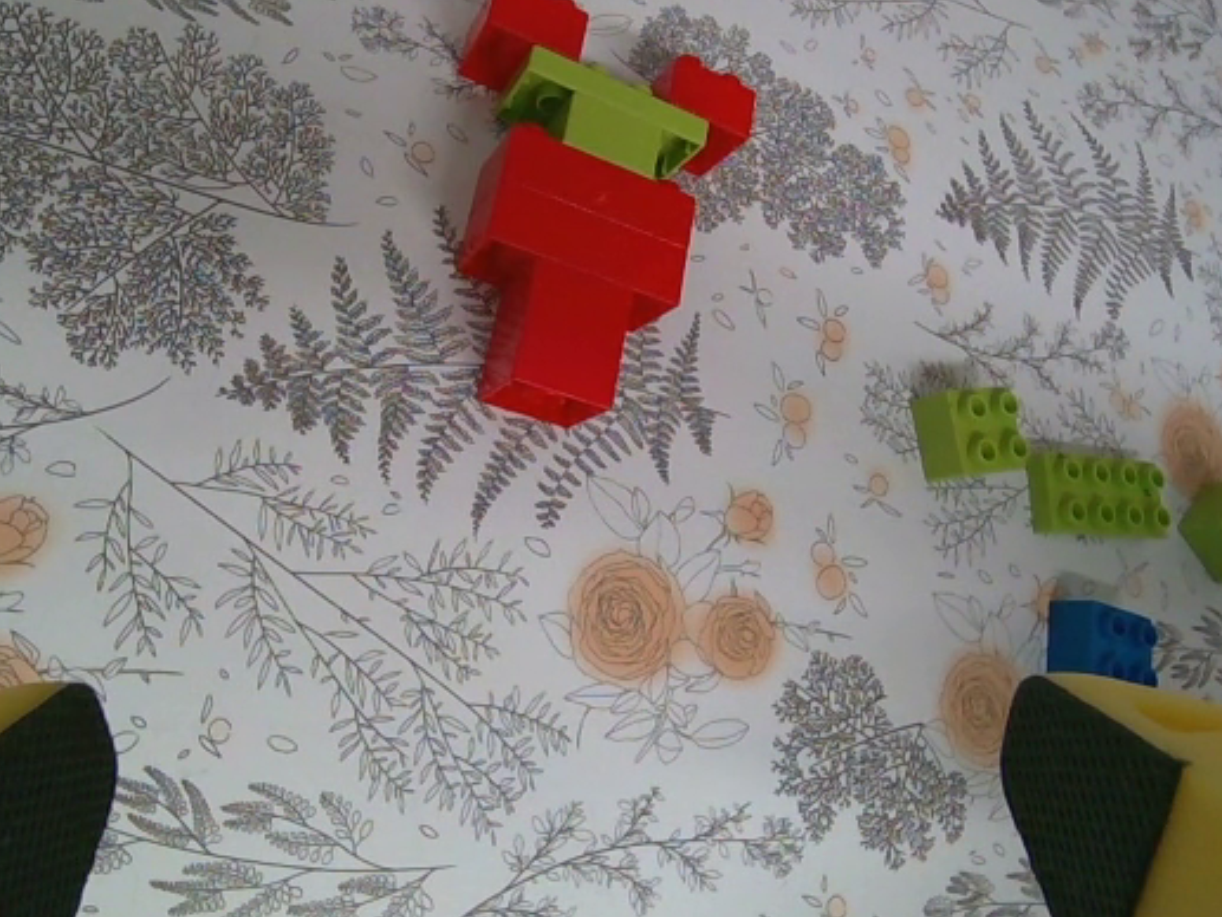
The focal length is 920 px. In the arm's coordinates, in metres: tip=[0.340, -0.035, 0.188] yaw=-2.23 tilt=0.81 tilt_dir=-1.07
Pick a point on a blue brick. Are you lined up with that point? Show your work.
Blue brick: pixel (1105, 641)
Where the gripper would land, going straight down: (303, 677)
Gap right in the picture ≈ 0.284 m
Gap up in the picture ≈ 0.005 m
Picture right, in the arm's axes = (cos(yaw), sin(yaw)) = (cos(-2.23), sin(-2.23)) = (-0.612, -0.790)
Picture up, in the arm's axes = (-sin(yaw), cos(yaw)) = (0.790, -0.612)
Move = gap right × picture right + gap up × picture up = 0.284 × (-0.612, -0.790) + 0.005 × (0.790, -0.612) = (-0.170, -0.227) m
Target = tip + move = (0.340, -0.035) + (-0.170, -0.227) = (0.170, -0.262) m
Distance to move = √((-0.170)² + (-0.227)²) = 0.284 m
Lined up (within 0.02 m)? 0.284 ≥ 0.02, so no
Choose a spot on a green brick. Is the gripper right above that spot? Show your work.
Green brick: pixel (967, 428)
Where the gripper would land, going straight down: (303, 677)
Gap right in the picture ≈ 0.228 m
Gap up in the picture ≈ 0.081 m
Picture right, in the arm's axes = (cos(yaw), sin(yaw)) = (cos(-2.23), sin(-2.23)) = (-0.612, -0.790)
Picture up, in the arm's axes = (-sin(yaw), cos(yaw)) = (0.790, -0.612)
Move = gap right × picture right + gap up × picture up = 0.228 × (-0.612, -0.790) + 0.081 × (0.790, -0.612) = (-0.076, -0.230) m
Target = tip + move = (0.340, -0.035) + (-0.076, -0.230) = (0.264, -0.265) m
Distance to move = √((-0.076)² + (-0.230)²) = 0.242 m
Lined up (within 0.02 m)? 0.242 ≥ 0.02, so no
